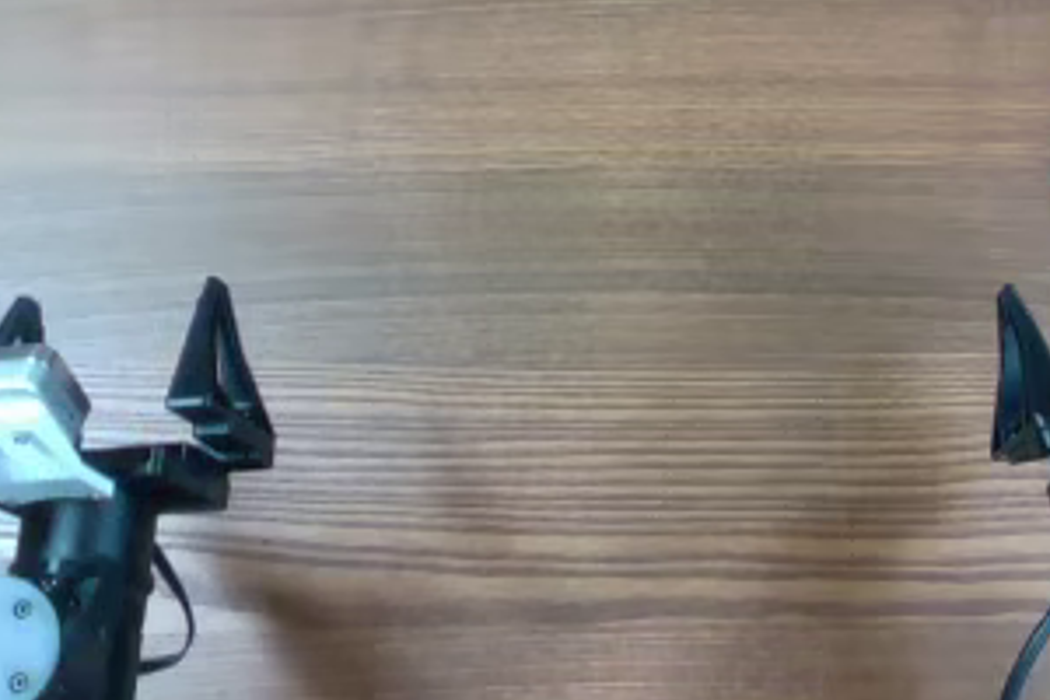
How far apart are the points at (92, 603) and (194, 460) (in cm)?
8.2
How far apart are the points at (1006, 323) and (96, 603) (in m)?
0.421
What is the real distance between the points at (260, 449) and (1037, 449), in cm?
34.5
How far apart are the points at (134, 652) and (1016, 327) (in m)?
0.413
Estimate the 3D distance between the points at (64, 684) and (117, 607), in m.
0.073
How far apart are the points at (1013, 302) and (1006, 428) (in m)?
0.057
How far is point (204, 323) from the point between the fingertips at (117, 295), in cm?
6.4
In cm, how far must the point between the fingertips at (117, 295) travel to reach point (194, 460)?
9.0
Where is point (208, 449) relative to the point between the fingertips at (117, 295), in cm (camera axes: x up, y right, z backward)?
-6.8, 5.2, 3.8
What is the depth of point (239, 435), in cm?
70.4
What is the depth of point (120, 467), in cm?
68.0
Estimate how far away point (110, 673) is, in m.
0.665
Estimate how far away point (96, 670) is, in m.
0.632
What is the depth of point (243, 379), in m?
0.737
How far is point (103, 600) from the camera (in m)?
0.673
